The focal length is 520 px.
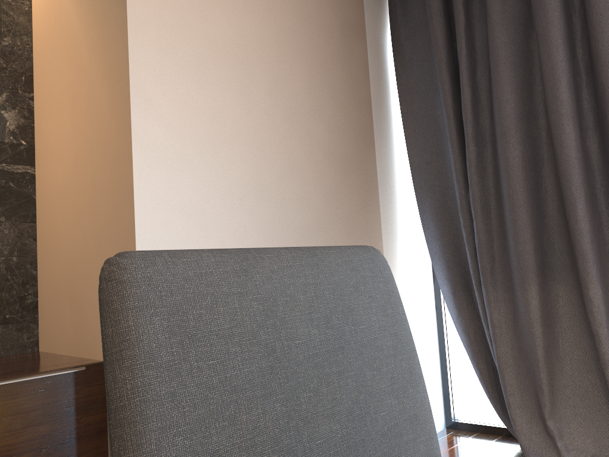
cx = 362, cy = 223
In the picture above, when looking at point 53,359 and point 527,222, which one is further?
point 527,222

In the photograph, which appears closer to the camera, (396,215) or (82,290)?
(82,290)

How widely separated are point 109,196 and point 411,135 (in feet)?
5.49

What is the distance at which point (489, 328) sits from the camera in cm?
258

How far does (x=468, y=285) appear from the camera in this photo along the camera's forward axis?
110 inches

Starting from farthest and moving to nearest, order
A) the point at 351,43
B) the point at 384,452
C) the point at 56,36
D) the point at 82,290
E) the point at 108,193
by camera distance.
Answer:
the point at 351,43 → the point at 56,36 → the point at 82,290 → the point at 108,193 → the point at 384,452

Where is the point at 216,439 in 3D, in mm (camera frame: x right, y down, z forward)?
(-122, 180, 436)

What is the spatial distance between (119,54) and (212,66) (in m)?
0.33

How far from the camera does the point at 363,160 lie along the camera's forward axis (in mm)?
2655

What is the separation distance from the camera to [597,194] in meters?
2.35

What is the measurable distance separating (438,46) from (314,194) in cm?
111

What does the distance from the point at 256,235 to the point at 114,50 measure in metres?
0.81

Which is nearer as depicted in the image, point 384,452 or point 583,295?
point 384,452

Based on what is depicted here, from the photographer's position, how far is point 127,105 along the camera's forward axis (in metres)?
1.70

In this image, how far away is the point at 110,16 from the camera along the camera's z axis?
1800mm

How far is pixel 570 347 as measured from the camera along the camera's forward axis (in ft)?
7.56

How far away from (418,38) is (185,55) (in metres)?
1.52

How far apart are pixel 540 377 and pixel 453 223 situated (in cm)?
93

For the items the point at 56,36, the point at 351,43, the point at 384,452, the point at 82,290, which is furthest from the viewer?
the point at 351,43

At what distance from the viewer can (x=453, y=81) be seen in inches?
109

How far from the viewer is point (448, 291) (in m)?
2.82

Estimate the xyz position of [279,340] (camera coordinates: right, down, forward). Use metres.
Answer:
(-0.08, 0.11, 0.51)

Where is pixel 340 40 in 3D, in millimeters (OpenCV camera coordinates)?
(-107, -915, 2616)
